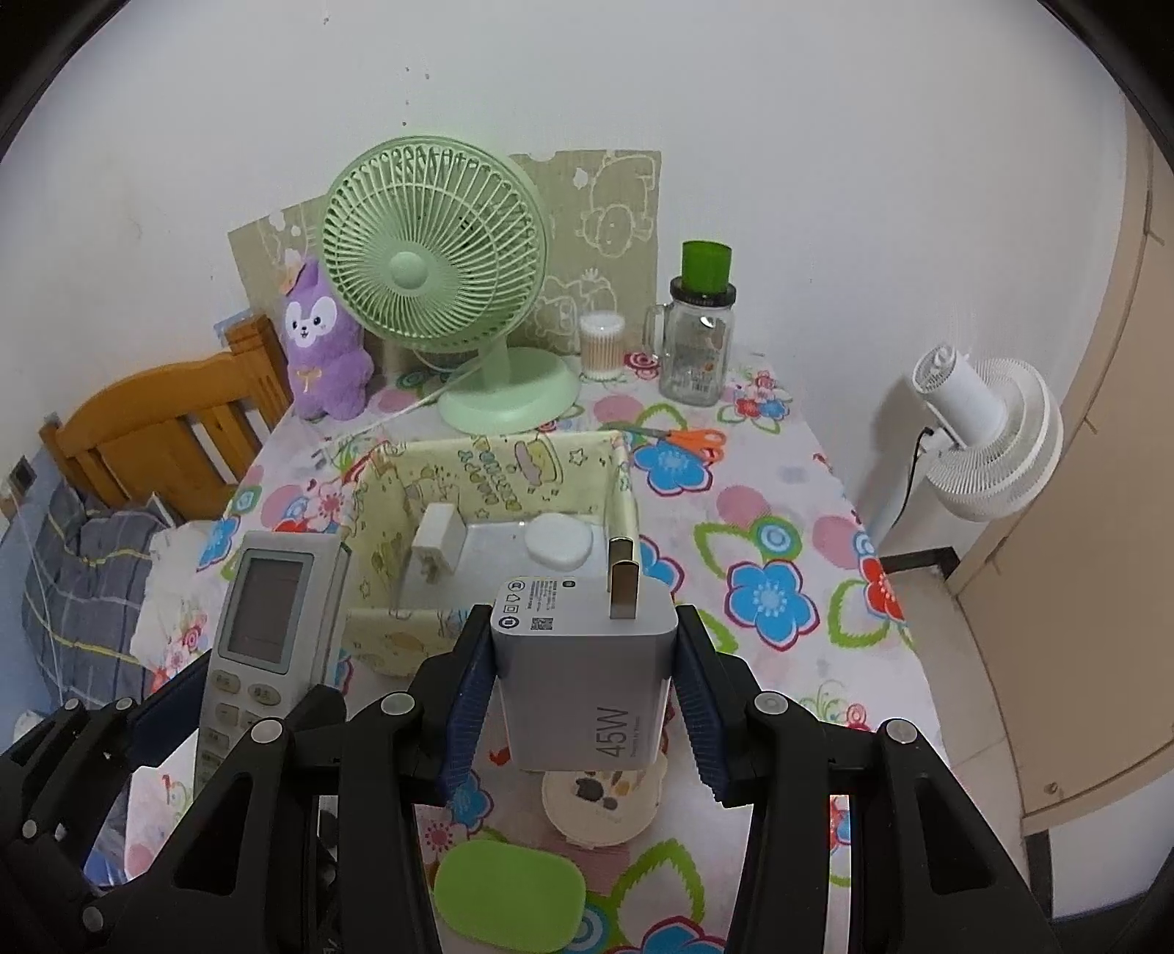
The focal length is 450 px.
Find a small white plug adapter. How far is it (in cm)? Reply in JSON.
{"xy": [435, 547], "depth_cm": 32.6}
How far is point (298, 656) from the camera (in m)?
0.106
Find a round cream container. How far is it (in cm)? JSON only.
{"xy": [597, 803], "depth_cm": 23.1}
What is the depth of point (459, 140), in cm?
24.1
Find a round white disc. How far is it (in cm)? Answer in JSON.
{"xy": [558, 540], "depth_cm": 35.1}
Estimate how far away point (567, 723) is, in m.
0.112
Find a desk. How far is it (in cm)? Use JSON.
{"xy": [792, 515], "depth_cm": 39.1}
